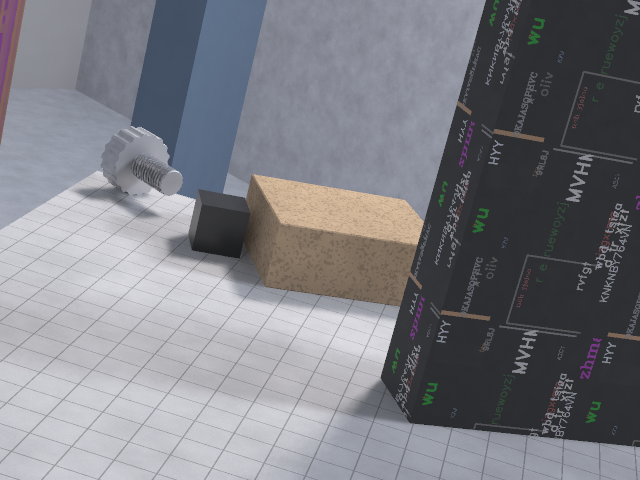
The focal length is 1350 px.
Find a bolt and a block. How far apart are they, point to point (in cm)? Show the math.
Bolt: at (139, 163), depth ≈ 97.9 cm
Block: at (218, 224), depth ≈ 91.0 cm
Difference across the image ≈ 7.7 cm
Depth difference = 97.9 − 91.0 = 6.9 cm
Total distance = √(difference across the image² + depth difference²) = √(7.7² + 6.9²) = 10.3 cm
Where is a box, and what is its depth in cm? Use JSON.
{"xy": [330, 240], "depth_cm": 87.9}
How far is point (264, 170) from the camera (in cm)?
416.0
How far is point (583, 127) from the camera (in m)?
0.696
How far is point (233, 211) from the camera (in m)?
0.909
